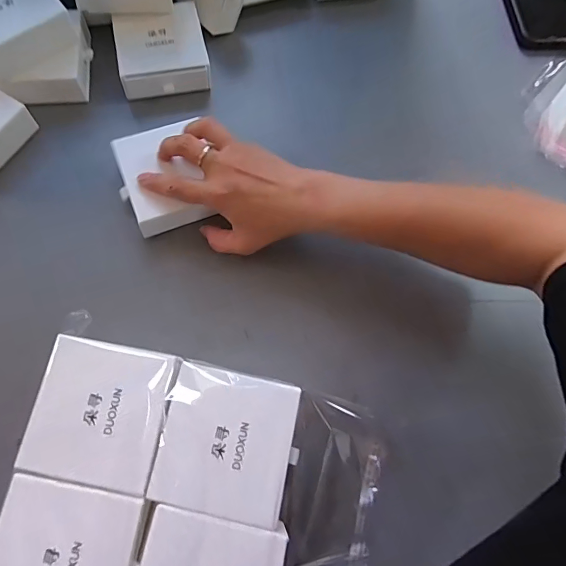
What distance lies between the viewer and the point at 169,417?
0.296 metres

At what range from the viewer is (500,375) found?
0.414 meters

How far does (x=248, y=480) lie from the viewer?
0.292 meters

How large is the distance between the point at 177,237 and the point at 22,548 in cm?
26.3

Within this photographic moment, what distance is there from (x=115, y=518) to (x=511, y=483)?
0.996 ft

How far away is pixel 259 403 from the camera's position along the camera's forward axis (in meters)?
0.305

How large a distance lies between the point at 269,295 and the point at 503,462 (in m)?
0.237

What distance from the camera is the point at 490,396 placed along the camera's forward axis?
40.4cm

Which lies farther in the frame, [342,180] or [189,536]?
[342,180]

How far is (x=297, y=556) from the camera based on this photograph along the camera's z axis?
349 millimetres

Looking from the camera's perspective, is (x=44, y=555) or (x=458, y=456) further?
(x=458, y=456)

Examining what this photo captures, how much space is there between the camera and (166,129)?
397 mm

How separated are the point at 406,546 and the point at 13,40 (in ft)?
1.850

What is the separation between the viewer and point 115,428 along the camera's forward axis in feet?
0.941

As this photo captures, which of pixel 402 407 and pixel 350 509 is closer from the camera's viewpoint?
pixel 350 509

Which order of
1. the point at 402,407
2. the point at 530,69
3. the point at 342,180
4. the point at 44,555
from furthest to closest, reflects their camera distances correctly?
the point at 530,69 → the point at 402,407 → the point at 342,180 → the point at 44,555

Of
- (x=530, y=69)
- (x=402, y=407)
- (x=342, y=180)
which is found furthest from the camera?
(x=530, y=69)

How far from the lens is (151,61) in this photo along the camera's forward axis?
0.414m

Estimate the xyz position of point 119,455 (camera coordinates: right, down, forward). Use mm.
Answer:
(-114, 117, 283)

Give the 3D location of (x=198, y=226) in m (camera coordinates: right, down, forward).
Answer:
(-0.086, -0.057, 0.402)

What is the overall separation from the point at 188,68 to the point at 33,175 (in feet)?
0.646

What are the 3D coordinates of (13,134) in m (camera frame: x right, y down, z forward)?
(-0.274, -0.151, 0.389)

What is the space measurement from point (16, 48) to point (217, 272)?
29.4 cm
